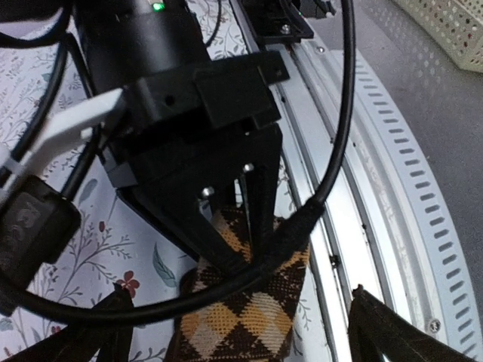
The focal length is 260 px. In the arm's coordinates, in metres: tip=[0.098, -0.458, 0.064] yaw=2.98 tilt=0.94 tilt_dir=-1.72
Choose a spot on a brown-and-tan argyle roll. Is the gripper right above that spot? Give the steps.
Brown-and-tan argyle roll: pixel (247, 327)
Spot straight below the gripper: (240, 307)
Gap right in the picture ≈ 0.003 m
Gap up in the picture ≈ -0.010 m
Picture right, in the arm's axes = (cos(yaw), sin(yaw)) = (cos(2.98), sin(2.98)) = (-0.987, 0.161)
Picture up, in the arm's axes = (-sin(yaw), cos(yaw)) = (-0.161, -0.987)
Move = gap right × picture right + gap up × picture up = 0.003 × (-0.987, 0.161) + (-0.010) × (-0.161, -0.987) = (-0.001, 0.010) m
Target = tip + move = (0.098, -0.458) + (-0.001, 0.010) = (0.097, -0.448) m
Distance to move = √((-0.001)² + 0.010²) = 0.010 m
Lined up (within 0.02 m)? 0.010 < 0.02, so yes
